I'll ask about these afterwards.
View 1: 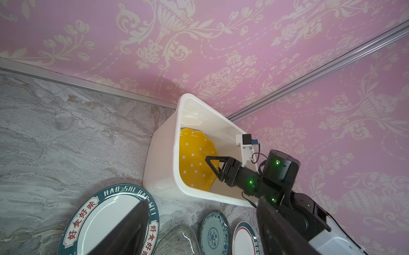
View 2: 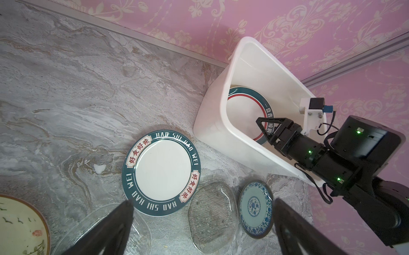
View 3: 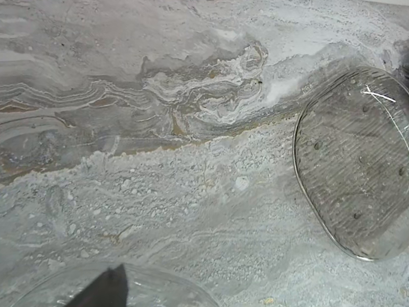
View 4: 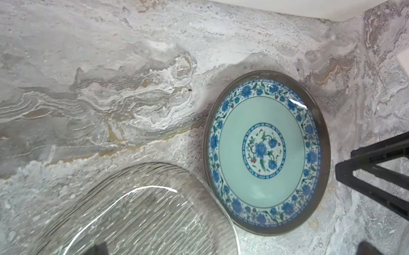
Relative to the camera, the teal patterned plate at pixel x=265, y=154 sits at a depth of 26.7 cm.
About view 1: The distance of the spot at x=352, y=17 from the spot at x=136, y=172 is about 72.4 cm.
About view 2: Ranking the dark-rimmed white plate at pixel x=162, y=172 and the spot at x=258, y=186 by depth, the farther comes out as the spot at x=258, y=186.
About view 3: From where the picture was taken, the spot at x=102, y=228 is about 26.2 cm away.
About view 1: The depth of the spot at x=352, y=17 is 40.7 cm.
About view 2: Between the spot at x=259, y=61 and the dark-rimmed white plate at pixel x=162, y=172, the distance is 35.3 cm.
